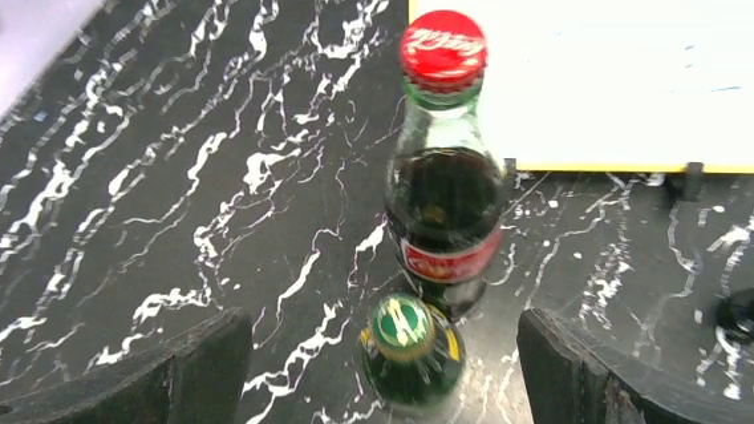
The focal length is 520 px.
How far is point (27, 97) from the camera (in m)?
0.502
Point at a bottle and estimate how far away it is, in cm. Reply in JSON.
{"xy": [445, 186], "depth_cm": 21.6}
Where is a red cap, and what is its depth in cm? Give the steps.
Location: (442, 48)
Edge pixels: (401, 51), (486, 51)
Span in the image = 486 − 401 = 85 px
Physical span ≈ 2.5 cm
Distance from the camera = focal length × physical span / span in the image = 520 × 2.5 / 85 = 15.3 cm
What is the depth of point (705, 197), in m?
0.432
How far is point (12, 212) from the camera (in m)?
0.465
